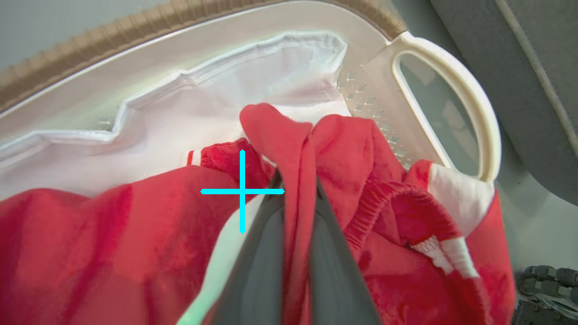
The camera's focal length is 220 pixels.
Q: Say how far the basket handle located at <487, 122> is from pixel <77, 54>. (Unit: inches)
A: 8.3
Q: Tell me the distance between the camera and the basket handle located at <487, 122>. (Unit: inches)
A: 4.7
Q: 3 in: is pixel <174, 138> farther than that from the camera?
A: Yes
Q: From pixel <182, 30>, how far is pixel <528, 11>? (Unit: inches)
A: 12.8
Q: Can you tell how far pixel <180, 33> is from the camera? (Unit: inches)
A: 4.6
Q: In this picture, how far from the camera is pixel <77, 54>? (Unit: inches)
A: 3.7
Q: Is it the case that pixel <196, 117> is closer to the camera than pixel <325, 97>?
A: Yes
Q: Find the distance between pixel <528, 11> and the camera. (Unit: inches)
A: 8.1
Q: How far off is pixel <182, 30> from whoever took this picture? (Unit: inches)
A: 4.5
